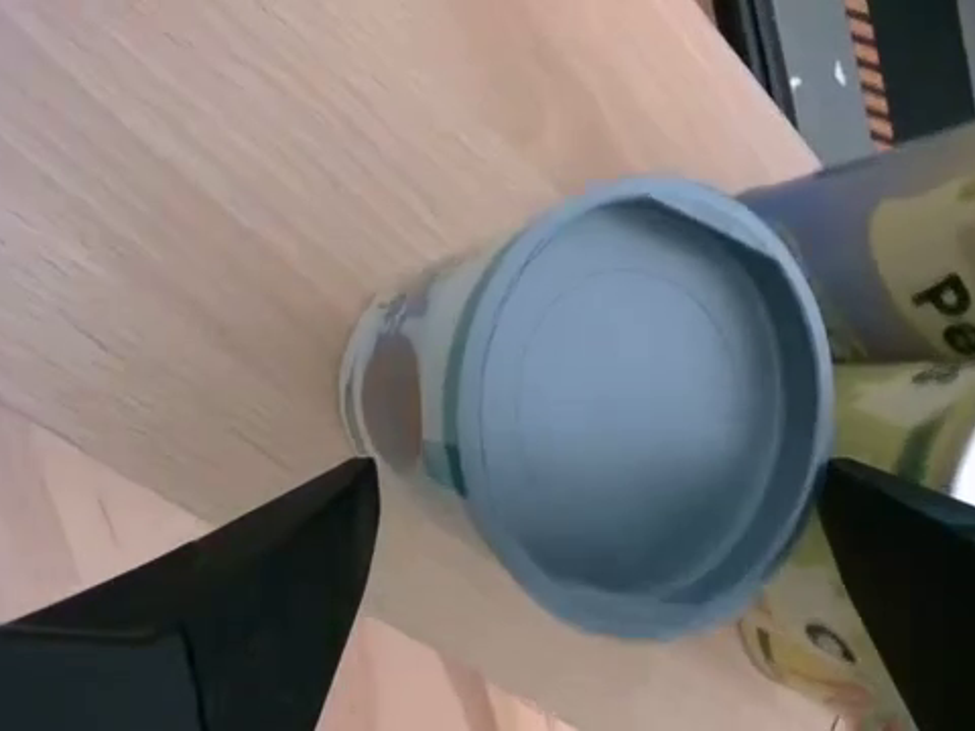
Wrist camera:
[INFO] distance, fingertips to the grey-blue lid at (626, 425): 1.5 cm
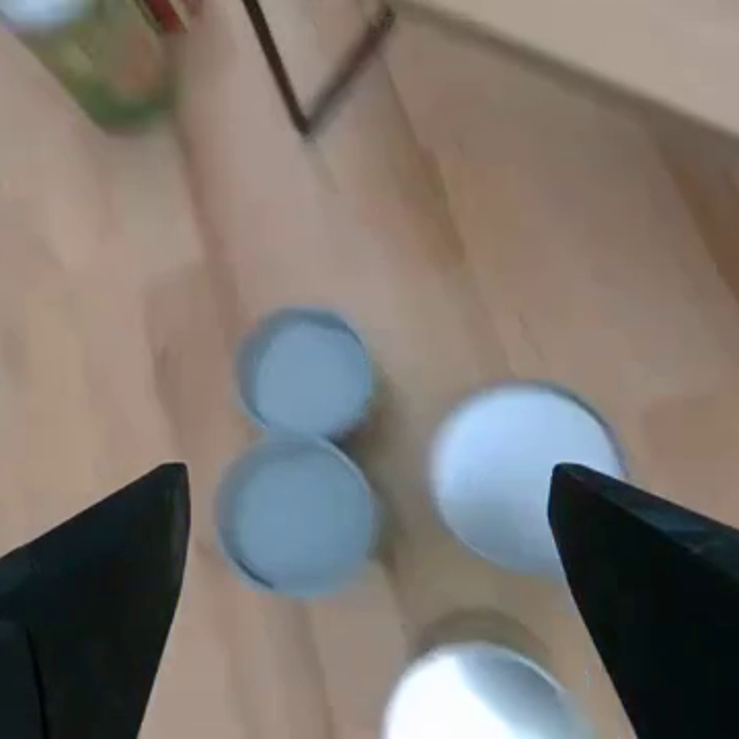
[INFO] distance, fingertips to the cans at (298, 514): 15.9 cm
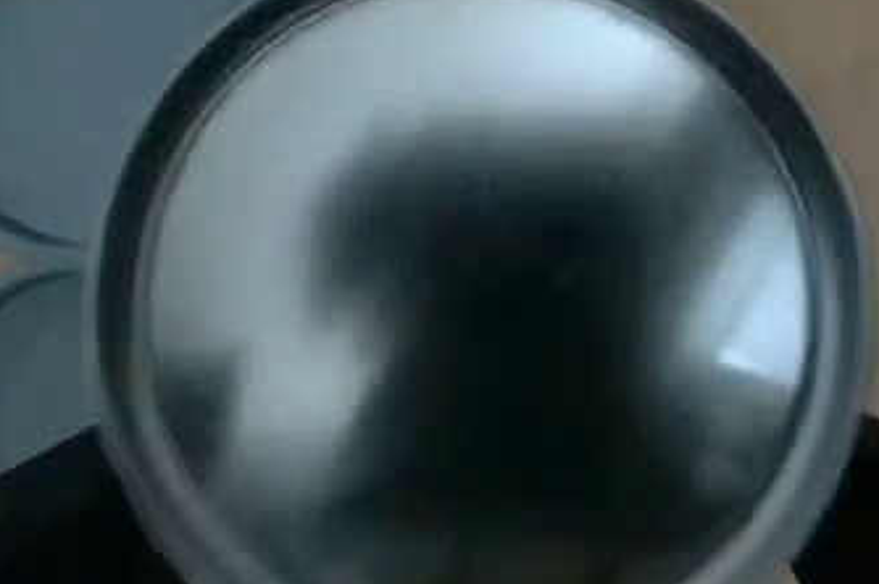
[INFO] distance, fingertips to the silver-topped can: 3.8 cm
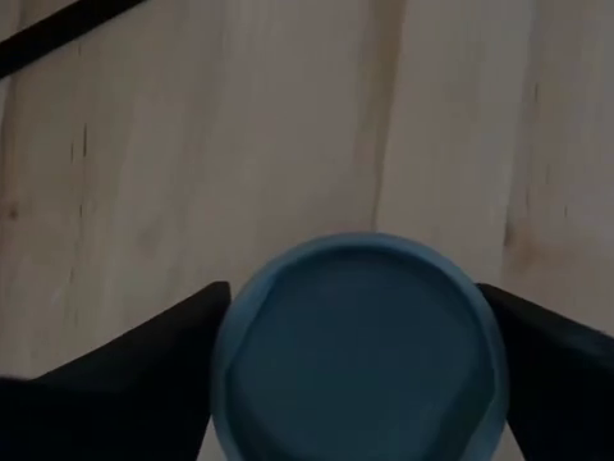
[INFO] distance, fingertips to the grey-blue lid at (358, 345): 1.7 cm
